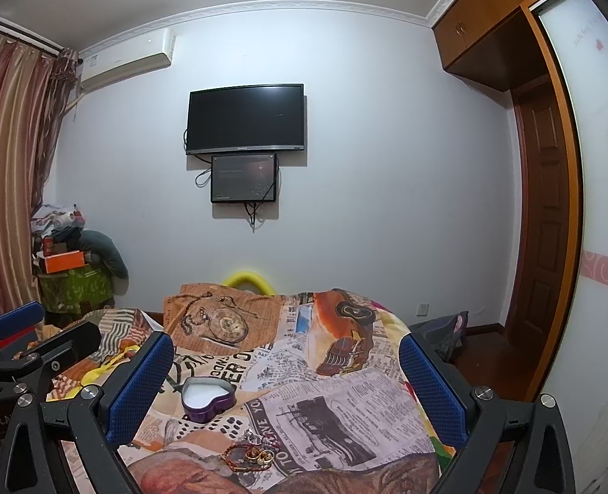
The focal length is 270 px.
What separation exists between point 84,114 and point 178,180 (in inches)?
46.90

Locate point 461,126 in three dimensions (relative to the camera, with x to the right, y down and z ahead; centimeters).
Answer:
(116.8, -89.4, 158.2)

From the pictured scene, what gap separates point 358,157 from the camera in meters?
1.599

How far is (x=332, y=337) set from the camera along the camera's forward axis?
767 mm

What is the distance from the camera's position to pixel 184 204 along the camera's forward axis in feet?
5.244

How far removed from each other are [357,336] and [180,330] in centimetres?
53.6

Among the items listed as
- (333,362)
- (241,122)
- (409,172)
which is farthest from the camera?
(409,172)

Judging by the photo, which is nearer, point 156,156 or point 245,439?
point 245,439

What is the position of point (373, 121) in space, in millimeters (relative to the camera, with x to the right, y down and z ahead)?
(463, -815, 1569)

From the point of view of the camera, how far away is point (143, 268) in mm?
1642

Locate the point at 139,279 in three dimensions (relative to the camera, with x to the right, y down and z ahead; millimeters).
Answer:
(-1172, 222, 1650)

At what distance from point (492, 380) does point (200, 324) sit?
1.714 meters

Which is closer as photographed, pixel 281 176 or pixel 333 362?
pixel 333 362

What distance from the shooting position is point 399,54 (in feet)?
4.899

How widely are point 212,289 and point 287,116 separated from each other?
3.654 feet

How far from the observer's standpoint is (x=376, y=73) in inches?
59.73

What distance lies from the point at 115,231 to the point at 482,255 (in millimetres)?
2732

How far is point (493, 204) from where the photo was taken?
1670mm

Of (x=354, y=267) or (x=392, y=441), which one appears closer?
(x=392, y=441)

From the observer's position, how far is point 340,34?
1.462m

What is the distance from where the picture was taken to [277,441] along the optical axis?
0.302 meters

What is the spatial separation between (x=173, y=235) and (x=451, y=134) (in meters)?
2.049

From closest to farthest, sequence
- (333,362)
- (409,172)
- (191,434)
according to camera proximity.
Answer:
1. (191,434)
2. (333,362)
3. (409,172)
